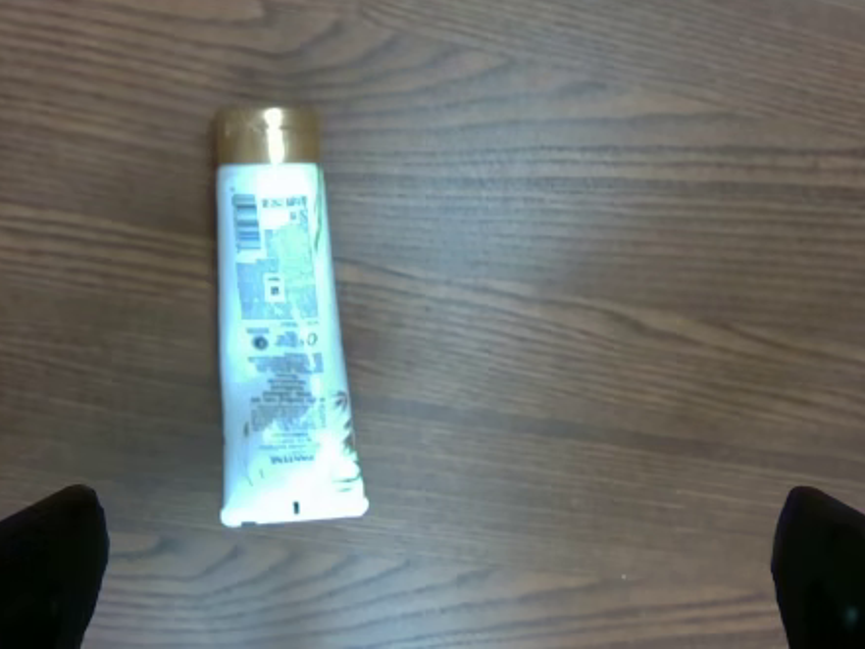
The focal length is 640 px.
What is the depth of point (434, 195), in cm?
34.3
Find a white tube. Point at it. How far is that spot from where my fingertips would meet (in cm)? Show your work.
Where the fingertips would meet: pixel (421, 523), depth ~ 9.5 cm
White tube: pixel (293, 465), depth ~ 32.4 cm
Forward = object depth - fingertip depth = 32.4 - 9.5 = 22.9 cm
Right of the fingertips ~ -6.8 cm
Down from the fingertips ~ 5.1 cm
Straight-line distance = sqrt(forward**2 + right**2 + down**2) = sqrt(22.9**2 + (-6.8)**2 + 5.1**2) = 24.4 cm
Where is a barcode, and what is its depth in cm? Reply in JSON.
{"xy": [244, 200], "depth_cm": 29.0}
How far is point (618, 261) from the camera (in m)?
0.36
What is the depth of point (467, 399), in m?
0.36
